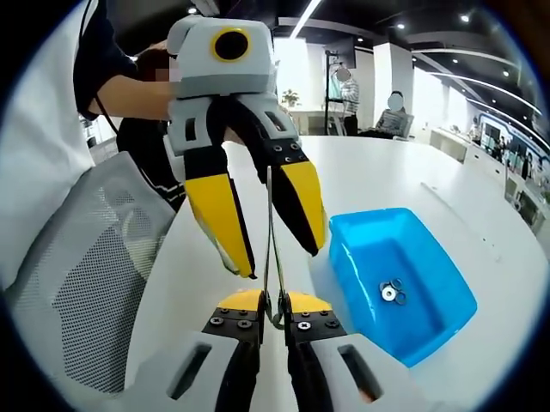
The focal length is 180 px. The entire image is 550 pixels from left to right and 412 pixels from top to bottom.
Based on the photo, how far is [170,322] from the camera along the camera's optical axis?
14.0cm

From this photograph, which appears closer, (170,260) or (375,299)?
(375,299)

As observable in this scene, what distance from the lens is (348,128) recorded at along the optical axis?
2.088 meters

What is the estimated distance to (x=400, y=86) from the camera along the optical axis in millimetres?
2543

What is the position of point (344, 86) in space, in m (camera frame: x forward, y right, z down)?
(1.474, 0.707, -1.290)

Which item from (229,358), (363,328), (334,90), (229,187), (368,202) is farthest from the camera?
(334,90)

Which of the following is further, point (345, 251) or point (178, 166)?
point (345, 251)

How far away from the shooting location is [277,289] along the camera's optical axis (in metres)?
0.179

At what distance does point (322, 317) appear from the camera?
0.250ft

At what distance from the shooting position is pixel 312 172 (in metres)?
0.096

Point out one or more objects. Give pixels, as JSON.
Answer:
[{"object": "mesh chair", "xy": [87, 258]}]

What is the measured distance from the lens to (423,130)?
2.026 meters

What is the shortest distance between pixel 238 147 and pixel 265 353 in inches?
24.64

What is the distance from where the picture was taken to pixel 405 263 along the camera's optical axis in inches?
7.20

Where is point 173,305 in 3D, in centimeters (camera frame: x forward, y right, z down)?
(15.7, -11.4, 10.6)

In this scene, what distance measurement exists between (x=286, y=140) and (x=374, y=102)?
4700 mm

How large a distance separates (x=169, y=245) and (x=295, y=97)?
3166 mm

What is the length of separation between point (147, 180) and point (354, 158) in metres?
0.523
